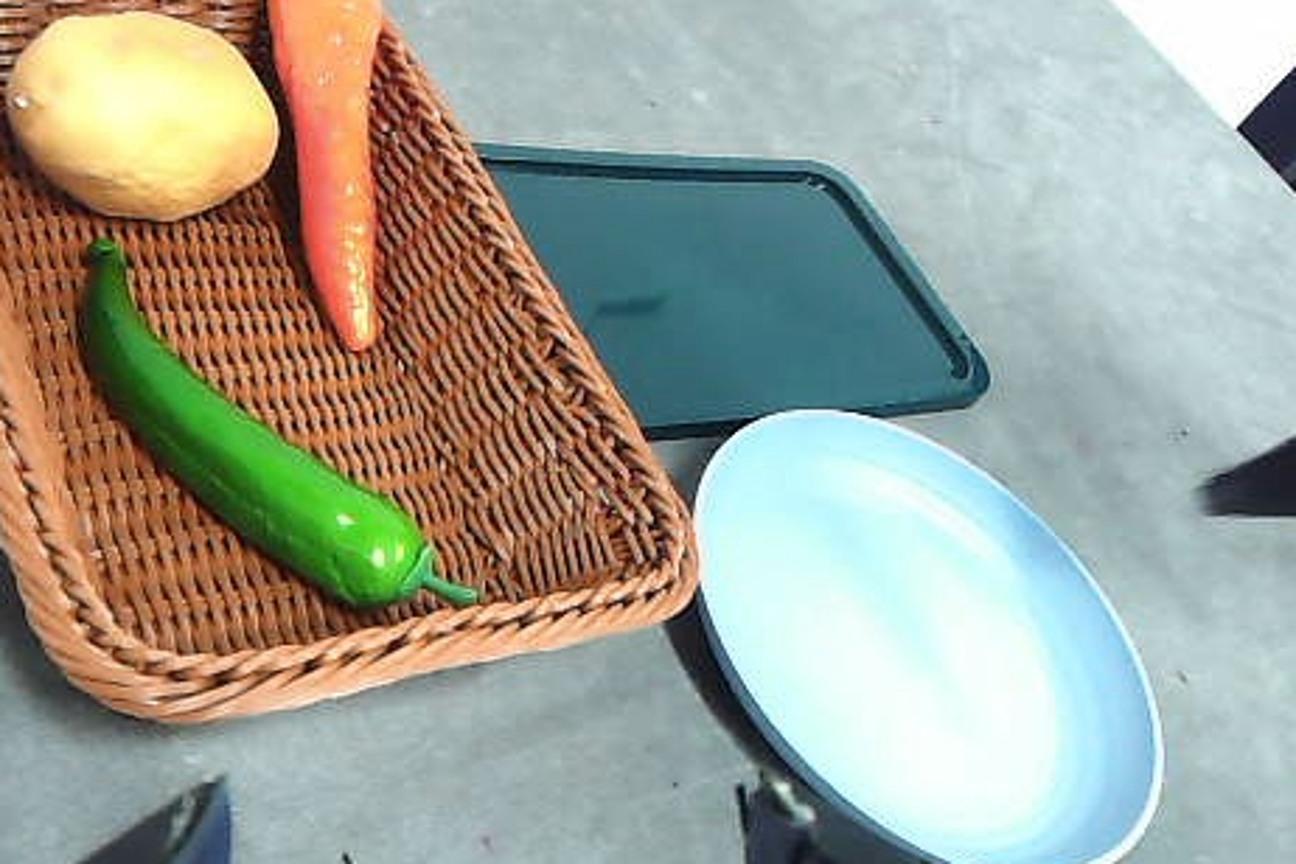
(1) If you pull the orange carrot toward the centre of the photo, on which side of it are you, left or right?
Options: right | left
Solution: right
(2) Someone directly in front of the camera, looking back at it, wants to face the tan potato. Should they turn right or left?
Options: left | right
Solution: right
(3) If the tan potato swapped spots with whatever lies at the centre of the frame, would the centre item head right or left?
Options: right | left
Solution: left
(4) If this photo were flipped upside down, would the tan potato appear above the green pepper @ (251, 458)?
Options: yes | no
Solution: no
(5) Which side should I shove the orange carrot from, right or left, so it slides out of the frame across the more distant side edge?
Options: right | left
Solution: left
